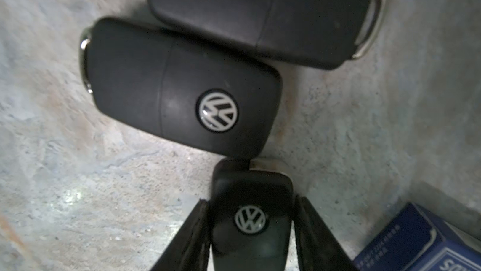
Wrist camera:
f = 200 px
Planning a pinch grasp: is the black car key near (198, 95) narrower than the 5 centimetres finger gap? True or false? true
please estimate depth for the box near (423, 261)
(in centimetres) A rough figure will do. About 8 centimetres from the camera.
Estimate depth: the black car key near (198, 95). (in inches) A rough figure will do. The black car key near (198, 95) sits about 3 inches away.
